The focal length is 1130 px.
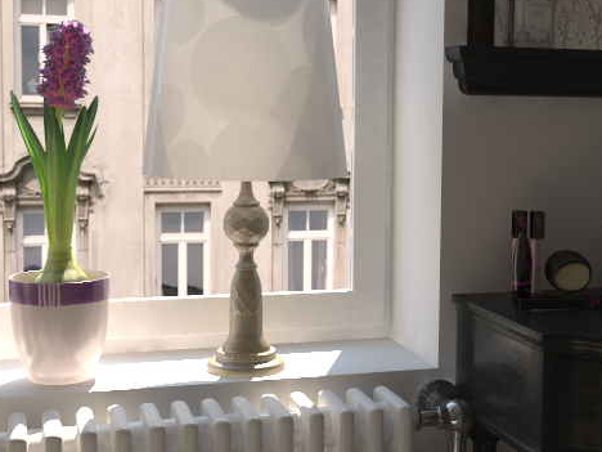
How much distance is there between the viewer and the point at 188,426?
1682mm

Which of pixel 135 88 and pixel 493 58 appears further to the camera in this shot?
pixel 135 88

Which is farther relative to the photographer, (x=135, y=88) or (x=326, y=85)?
(x=135, y=88)

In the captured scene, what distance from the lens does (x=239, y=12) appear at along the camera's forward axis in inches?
68.9

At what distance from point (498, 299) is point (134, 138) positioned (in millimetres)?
697

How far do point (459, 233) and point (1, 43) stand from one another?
837mm

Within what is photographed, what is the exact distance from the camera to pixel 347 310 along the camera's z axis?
215 centimetres

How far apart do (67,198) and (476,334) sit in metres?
0.69

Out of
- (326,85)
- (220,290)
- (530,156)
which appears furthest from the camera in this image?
(220,290)

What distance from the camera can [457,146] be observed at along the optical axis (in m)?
1.91

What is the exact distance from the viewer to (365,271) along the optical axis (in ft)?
7.05

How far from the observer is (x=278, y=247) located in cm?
212

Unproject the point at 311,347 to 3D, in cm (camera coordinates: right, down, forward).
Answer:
(2, 22, 212)

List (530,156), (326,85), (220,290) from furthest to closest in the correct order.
(220,290), (530,156), (326,85)

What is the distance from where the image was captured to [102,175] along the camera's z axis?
2.03m

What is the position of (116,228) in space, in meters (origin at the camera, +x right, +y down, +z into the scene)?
(-0.32, 0.00, 2.04)

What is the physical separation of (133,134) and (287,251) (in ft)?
1.15

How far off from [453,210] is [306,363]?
0.37 m

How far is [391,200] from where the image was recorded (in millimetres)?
2170

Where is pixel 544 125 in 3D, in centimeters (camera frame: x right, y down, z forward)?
(42, -17, 194)

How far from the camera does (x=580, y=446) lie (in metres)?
1.61

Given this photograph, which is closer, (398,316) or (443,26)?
(443,26)

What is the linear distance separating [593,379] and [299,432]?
0.46m
